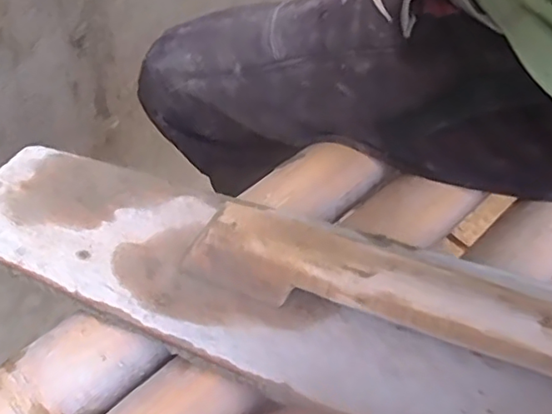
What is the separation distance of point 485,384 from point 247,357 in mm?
136

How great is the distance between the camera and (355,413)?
316mm

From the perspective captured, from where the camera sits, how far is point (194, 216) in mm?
410

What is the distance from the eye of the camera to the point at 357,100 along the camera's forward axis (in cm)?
45.6

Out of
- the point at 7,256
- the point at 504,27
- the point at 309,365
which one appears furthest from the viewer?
the point at 504,27

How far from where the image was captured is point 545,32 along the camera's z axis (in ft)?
1.315

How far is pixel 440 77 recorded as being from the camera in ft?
1.389

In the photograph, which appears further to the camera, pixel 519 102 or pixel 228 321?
pixel 519 102

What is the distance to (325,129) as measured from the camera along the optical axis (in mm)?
484

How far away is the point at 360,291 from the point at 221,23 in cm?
31.3

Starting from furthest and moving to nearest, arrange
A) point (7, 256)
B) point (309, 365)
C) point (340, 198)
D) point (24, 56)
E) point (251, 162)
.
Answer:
point (24, 56), point (251, 162), point (340, 198), point (7, 256), point (309, 365)

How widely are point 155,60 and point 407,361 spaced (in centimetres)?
36.3

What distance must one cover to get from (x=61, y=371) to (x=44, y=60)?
647 mm

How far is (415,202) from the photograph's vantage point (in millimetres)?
467

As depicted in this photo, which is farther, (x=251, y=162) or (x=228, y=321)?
(x=251, y=162)

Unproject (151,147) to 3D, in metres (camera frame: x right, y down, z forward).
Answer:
(-0.253, -0.120, 1.138)

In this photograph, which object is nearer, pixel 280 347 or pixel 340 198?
pixel 280 347

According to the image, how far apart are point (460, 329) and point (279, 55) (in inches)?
10.64

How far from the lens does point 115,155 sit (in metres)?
1.093

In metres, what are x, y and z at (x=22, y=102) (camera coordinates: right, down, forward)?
(-0.393, -0.161, 0.848)

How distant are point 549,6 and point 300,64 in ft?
0.576

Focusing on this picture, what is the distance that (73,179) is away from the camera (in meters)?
0.428

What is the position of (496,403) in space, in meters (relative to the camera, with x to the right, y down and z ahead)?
(0.121, 0.109, 0.334)
